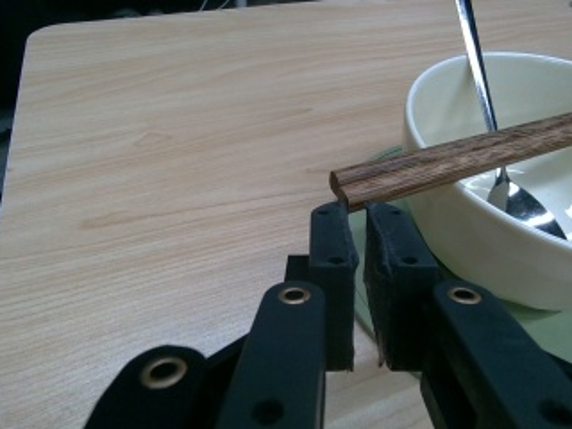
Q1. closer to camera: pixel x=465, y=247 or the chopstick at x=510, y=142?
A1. chopstick at x=510, y=142

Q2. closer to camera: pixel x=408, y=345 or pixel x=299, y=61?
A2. pixel x=408, y=345

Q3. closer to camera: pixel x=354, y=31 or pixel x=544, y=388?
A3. pixel x=544, y=388

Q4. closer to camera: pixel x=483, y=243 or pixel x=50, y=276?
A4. pixel x=483, y=243

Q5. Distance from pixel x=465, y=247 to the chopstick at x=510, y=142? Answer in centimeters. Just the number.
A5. 4.0

